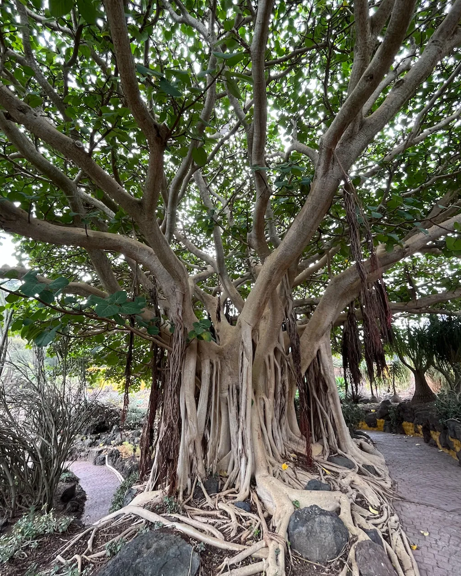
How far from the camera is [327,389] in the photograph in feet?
11.9

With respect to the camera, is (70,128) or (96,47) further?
(96,47)

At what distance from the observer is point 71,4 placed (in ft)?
3.88

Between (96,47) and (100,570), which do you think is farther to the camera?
(96,47)

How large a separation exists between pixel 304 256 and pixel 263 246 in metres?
1.37

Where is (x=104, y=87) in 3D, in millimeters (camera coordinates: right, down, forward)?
(-954, -1523, 2193)

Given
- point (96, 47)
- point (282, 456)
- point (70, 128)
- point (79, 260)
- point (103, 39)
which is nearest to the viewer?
point (70, 128)

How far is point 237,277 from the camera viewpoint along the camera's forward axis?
16.4ft

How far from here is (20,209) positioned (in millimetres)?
1888

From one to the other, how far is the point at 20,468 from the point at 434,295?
5.68 m

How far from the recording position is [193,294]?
3616 mm

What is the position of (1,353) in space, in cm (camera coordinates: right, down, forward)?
(-280, 79, 360)

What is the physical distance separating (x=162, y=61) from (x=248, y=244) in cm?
199

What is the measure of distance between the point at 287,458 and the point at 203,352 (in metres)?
1.36

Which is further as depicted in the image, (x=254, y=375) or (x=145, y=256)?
(x=254, y=375)

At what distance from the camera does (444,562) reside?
6.28 ft

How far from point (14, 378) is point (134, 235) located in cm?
236

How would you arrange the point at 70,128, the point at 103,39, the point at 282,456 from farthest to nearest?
the point at 282,456 → the point at 103,39 → the point at 70,128

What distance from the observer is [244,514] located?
7.16 ft

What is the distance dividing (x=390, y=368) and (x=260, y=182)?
24.8 feet

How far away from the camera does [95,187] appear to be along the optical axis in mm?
2798

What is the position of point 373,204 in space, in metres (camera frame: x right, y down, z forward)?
(1.68, -0.98, 3.41)

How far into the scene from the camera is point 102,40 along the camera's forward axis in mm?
2002
